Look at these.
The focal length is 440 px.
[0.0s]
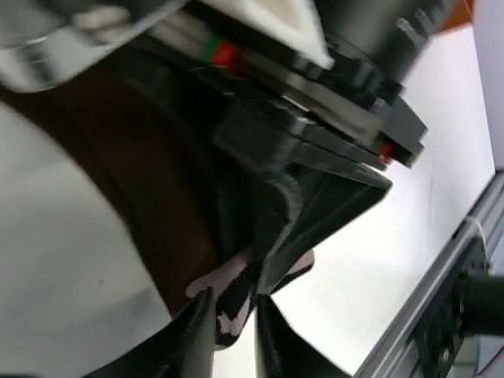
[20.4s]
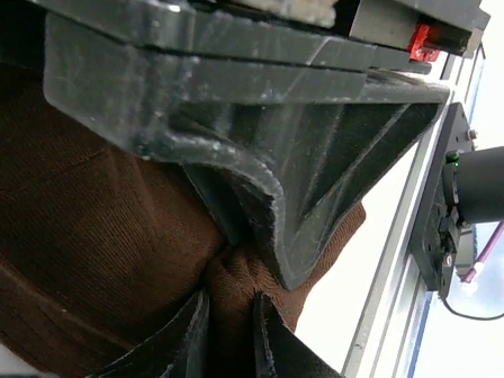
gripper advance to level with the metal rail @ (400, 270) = 11cm
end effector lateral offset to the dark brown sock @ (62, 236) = 4cm left
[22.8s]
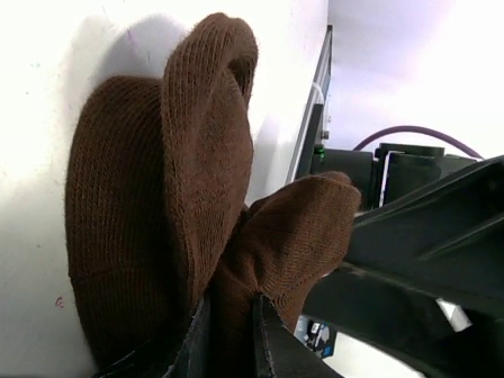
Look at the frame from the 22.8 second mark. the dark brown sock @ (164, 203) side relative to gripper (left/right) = left
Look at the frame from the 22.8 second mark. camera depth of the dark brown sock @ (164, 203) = 11cm
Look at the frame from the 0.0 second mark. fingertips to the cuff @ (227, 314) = 4cm
